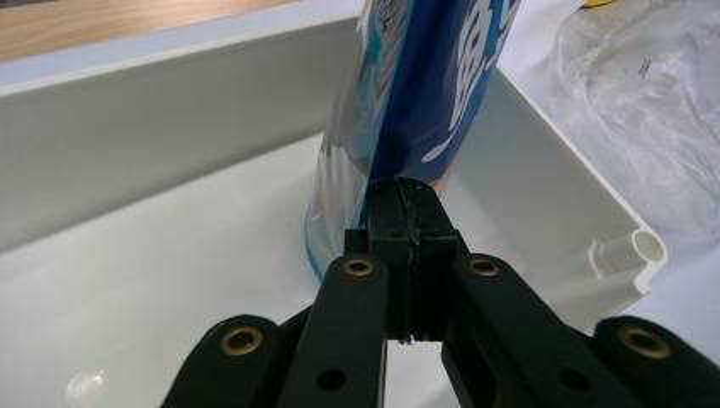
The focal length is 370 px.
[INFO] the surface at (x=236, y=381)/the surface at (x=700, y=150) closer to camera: the surface at (x=236, y=381)
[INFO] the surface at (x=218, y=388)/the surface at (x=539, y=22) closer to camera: the surface at (x=218, y=388)
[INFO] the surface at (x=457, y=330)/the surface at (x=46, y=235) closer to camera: the surface at (x=457, y=330)
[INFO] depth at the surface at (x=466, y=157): 25.2 cm
